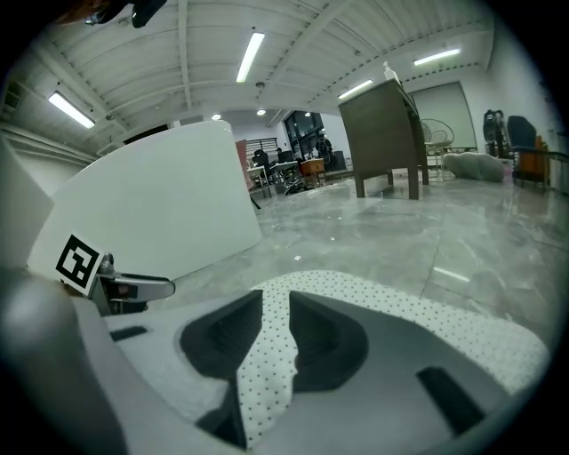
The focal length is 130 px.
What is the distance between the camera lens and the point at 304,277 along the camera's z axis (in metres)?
0.316

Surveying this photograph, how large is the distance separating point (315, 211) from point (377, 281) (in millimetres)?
725

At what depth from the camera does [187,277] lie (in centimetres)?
45.6

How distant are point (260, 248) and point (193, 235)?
0.897ft

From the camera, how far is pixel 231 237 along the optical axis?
0.550 m

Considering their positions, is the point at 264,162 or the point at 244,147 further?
the point at 264,162

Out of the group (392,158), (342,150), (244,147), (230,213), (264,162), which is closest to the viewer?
(230,213)

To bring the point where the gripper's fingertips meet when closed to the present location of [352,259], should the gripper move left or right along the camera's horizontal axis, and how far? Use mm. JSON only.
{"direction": "right", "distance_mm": 212}

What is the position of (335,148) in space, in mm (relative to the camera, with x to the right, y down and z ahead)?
(2677, -3595, 5355)

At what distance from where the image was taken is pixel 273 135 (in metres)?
7.758

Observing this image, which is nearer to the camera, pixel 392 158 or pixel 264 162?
pixel 392 158

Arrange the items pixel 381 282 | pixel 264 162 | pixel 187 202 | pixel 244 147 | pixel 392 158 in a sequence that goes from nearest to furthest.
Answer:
pixel 381 282 < pixel 187 202 < pixel 392 158 < pixel 244 147 < pixel 264 162

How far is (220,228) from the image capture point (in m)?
0.524

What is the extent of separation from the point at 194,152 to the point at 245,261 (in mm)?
459

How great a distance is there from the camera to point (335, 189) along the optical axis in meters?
1.713

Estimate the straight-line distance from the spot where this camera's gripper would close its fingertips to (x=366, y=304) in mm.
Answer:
206

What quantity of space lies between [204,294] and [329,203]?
99.0 cm

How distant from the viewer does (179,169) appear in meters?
0.408

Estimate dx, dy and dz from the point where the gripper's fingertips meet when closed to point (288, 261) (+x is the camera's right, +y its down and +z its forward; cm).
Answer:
(4.3, 5.5, 30.6)

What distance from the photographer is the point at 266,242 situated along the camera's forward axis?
24.07 inches

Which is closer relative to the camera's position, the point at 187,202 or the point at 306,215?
the point at 187,202

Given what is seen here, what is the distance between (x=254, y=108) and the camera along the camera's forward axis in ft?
10.179

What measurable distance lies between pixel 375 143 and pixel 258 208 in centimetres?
140.1

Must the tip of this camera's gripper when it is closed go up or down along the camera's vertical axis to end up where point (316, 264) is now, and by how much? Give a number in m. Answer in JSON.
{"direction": "down", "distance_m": 0.051}

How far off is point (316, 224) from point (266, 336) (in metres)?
0.558

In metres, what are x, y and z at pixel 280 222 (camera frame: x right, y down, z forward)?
(0.022, -0.030, 0.865)

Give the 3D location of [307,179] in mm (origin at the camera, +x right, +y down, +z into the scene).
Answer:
(963, -1548, 4109)
